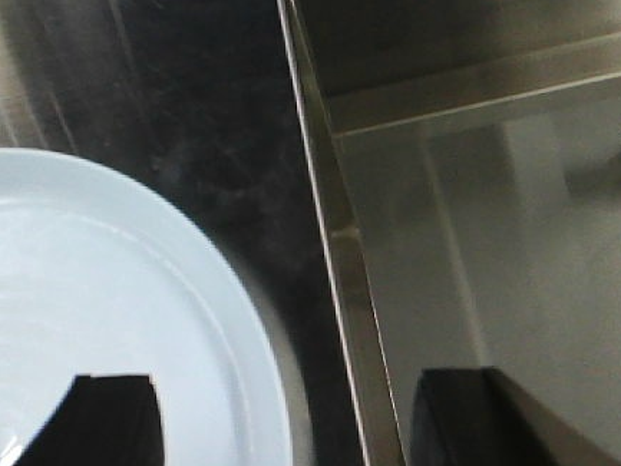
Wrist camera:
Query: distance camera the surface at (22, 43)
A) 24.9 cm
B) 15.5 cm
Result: A
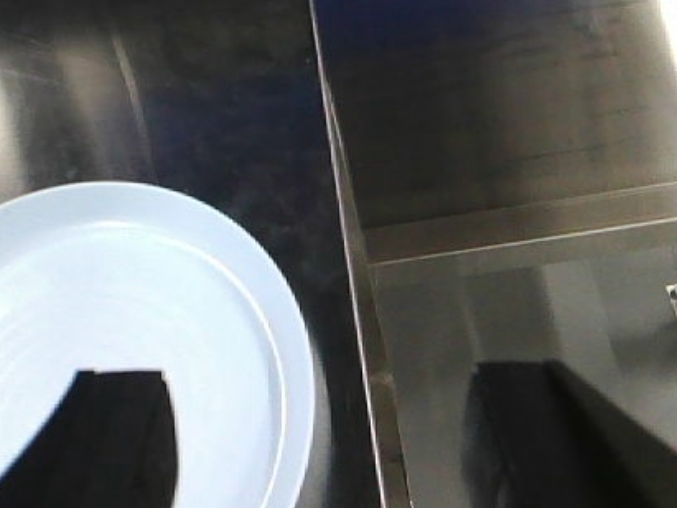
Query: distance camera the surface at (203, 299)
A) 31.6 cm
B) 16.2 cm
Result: A
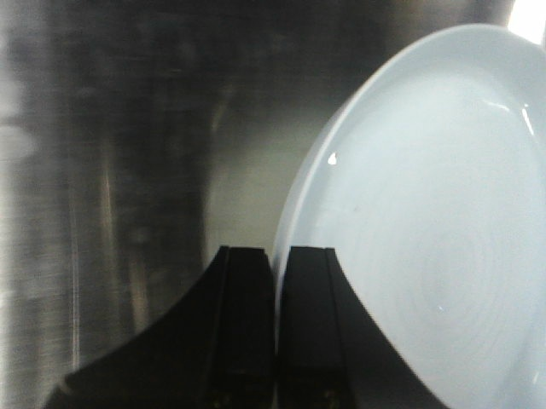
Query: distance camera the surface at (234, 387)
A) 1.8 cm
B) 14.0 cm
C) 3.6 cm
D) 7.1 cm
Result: D
